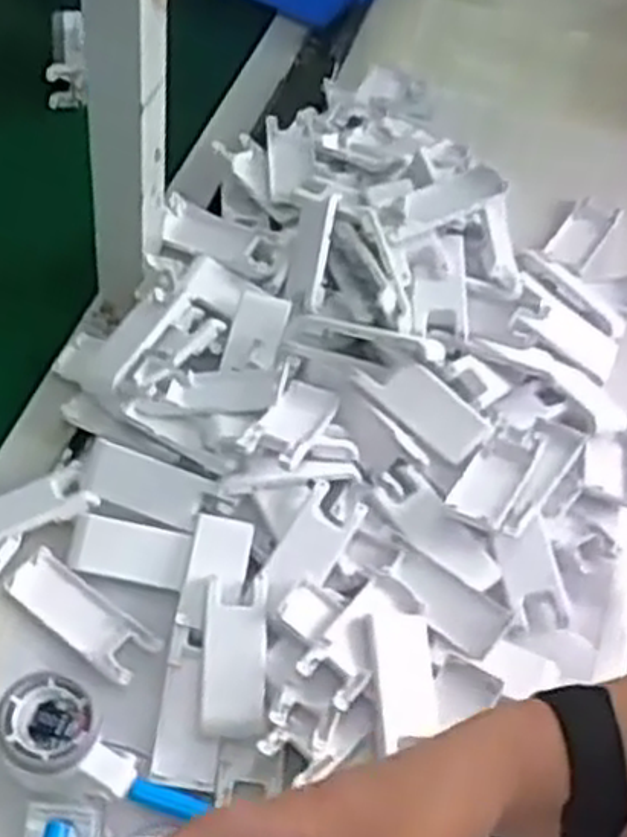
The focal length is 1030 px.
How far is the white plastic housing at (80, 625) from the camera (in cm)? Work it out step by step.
Opposite edges: (8, 575), (131, 678)
Actual span ≈ 10.5 cm
Span in the image = sqrt((131 - 8)^2 + (678 - 575)^2) = 160 px
Depth = focal length * actual span / span in the image = 1030 * 10.5 / 160 = 67.6 cm
